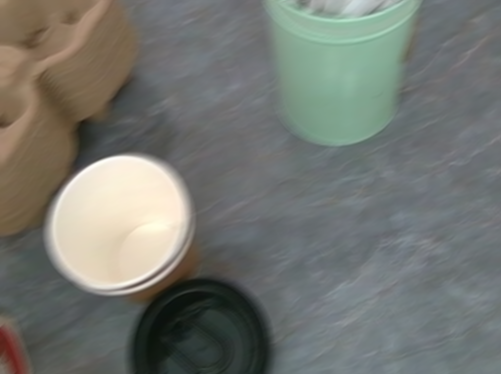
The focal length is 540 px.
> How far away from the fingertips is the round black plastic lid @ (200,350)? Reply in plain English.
Straight-line range from the fingertips to the round black plastic lid @ (200,350): 28.4 cm.
